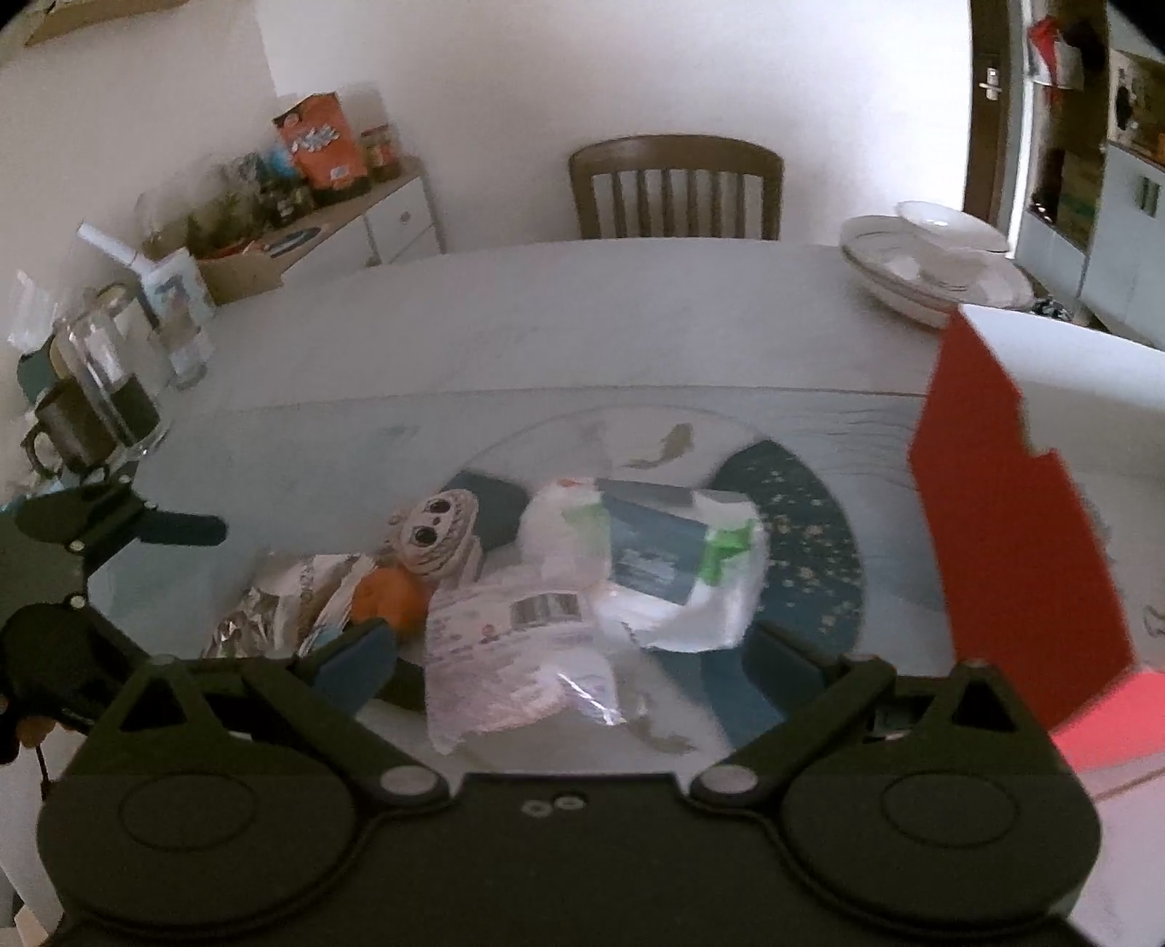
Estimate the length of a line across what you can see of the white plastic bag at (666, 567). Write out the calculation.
Real span ≈ 10.9 cm
Opposite edges: (521, 551), (764, 578)
Span in the image = √((764 - 521)² + (578 - 551)²) = 244 px
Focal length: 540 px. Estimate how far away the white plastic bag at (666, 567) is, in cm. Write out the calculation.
Distance = focal length · real span / span in the image = 540 · 10.9 / 244 = 24.1 cm
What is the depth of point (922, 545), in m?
0.25
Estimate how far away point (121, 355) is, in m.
0.40
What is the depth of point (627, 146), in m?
0.96
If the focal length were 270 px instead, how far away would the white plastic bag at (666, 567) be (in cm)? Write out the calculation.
Distance = focal length · real span / span in the image = 270 · 10.9 / 244 = 12.1 cm
